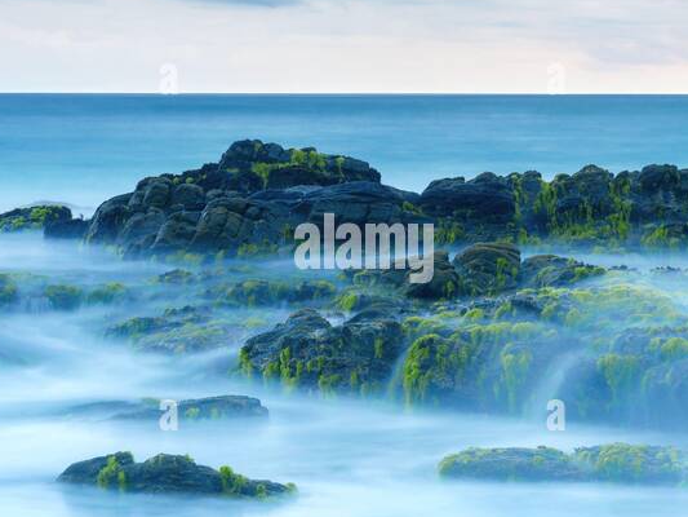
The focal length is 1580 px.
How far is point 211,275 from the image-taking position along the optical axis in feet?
69.7

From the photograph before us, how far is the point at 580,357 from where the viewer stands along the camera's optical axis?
14.8 m

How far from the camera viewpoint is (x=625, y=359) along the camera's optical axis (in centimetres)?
1445

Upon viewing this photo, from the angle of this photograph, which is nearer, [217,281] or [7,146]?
[217,281]

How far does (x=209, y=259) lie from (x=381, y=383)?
725 cm

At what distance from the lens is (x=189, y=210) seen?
23.6 m

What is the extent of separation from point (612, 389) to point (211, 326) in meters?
5.90

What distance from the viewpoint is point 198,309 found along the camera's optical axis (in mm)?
19639

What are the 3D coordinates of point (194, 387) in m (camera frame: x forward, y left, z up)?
(17.03, 1.61, -1.39)

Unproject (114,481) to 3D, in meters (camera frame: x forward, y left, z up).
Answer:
(12.22, 1.78, -1.73)

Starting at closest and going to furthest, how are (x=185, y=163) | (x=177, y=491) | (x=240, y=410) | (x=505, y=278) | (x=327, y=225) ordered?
(x=177, y=491) < (x=240, y=410) < (x=505, y=278) < (x=327, y=225) < (x=185, y=163)

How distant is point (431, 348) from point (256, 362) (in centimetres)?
212

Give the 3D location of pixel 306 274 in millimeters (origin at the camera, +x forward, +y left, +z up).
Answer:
(20215, 478, -208)

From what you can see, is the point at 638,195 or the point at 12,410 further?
the point at 638,195

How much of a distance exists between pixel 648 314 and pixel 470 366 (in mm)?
1883

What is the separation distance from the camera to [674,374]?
14117 mm

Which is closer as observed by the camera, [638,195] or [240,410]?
[240,410]

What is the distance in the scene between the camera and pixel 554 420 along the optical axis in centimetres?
1449

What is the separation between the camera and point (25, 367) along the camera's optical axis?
18580mm

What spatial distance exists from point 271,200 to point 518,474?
36.0 ft

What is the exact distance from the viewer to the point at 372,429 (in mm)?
14587

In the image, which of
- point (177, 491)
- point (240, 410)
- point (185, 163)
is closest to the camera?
point (177, 491)

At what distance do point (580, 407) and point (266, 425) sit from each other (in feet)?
9.54
